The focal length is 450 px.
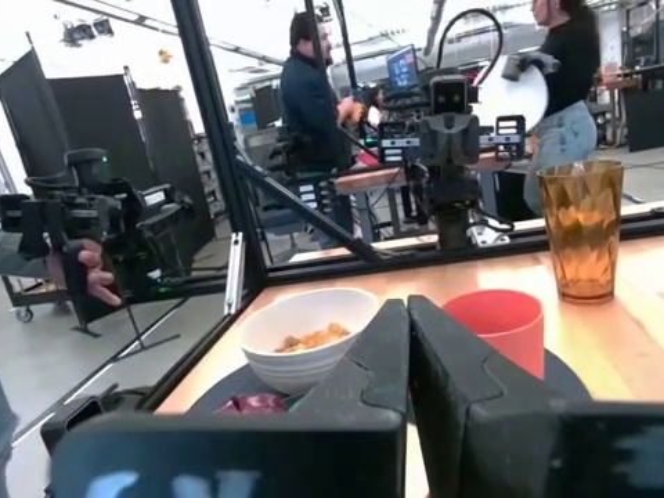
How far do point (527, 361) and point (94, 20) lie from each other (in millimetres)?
5509

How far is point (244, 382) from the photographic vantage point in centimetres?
50.3

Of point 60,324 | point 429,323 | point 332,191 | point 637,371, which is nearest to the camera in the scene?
point 429,323

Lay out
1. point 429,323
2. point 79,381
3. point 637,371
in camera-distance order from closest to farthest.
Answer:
point 429,323 < point 637,371 < point 79,381

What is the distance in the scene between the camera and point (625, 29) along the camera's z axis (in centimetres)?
481.7

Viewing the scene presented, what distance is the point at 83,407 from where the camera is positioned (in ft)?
1.40

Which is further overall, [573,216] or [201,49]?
[201,49]

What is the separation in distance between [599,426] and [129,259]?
957 mm

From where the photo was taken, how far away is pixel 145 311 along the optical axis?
3.86 metres

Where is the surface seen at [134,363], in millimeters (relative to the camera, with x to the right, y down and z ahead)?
(-1256, 732, 2918)

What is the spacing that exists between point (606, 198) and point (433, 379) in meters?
0.48

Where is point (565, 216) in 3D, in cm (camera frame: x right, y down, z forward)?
(26.2, -3.6, 48.7)

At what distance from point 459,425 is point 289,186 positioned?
2.42m

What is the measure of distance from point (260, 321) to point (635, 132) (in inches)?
244.41

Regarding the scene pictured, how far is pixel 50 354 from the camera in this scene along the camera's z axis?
3.31 metres

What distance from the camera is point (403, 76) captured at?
13.198 ft

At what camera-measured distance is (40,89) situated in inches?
99.42

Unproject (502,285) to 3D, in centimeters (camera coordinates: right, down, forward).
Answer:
(24.1, 5.2, 61.7)

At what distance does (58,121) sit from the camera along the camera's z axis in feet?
8.40

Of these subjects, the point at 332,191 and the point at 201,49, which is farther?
the point at 332,191

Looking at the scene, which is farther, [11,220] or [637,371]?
[11,220]

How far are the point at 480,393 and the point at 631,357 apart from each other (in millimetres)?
435

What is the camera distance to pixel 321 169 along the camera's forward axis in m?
2.45
